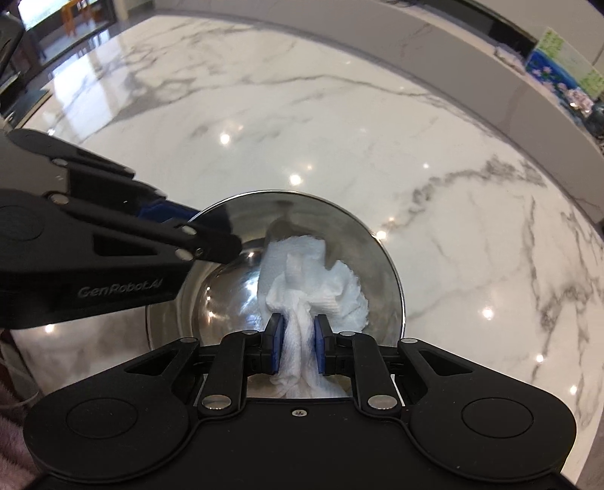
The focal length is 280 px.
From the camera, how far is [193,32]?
1.294 ft

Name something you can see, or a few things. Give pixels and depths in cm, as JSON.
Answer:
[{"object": "bunched white paper towel", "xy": [313, 287], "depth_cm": 14.9}, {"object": "steel bowl", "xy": [353, 244], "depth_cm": 15.0}]

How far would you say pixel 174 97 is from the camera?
298mm

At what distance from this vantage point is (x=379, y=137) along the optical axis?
0.933ft

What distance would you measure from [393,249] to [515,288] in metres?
0.144

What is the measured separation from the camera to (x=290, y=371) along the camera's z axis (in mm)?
118

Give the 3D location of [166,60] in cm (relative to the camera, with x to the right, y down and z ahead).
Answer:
(-22.0, -31.8, 34.5)

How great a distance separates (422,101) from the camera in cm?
32.8

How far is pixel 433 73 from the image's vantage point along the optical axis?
0.988 metres

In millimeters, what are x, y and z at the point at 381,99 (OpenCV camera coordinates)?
(105, -201, 318)

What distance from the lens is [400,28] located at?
0.901 metres

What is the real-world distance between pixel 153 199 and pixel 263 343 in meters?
0.097

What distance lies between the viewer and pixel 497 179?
0.281 meters

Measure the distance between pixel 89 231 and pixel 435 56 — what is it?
4.526 feet

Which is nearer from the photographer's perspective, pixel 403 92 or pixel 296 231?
pixel 296 231

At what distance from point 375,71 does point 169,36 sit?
0.409m

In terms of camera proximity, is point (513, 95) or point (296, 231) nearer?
point (296, 231)

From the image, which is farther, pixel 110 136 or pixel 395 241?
pixel 110 136
